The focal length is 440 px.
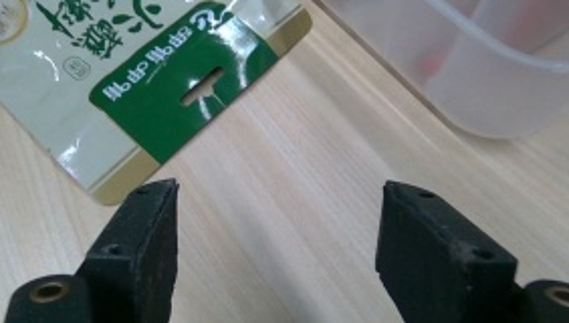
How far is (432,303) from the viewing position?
0.267ft

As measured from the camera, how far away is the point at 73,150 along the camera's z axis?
172 millimetres

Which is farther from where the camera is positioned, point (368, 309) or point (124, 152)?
point (124, 152)

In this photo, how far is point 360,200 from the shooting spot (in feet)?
0.55

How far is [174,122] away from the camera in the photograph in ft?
0.58

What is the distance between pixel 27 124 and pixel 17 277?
0.07 meters

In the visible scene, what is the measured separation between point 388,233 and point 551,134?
119 mm

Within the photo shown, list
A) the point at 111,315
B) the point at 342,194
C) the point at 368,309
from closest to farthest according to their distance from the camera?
the point at 111,315 → the point at 368,309 → the point at 342,194

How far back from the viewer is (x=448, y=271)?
0.08 meters

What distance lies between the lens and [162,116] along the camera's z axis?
0.18 metres

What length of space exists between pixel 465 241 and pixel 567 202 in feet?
0.38

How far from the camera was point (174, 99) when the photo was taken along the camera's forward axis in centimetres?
18.2

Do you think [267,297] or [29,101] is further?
[29,101]

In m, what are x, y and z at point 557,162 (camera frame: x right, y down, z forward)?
(0.102, 0.001, 0.176)

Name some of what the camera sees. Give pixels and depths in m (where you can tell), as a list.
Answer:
- clear plastic container (515, 49)
- pale green sauce packet (111, 49): 0.196 m

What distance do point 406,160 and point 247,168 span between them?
0.202 ft

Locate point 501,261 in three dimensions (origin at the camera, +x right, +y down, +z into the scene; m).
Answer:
(0.033, 0.016, 0.071)

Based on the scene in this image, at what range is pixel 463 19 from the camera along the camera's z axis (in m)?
0.14
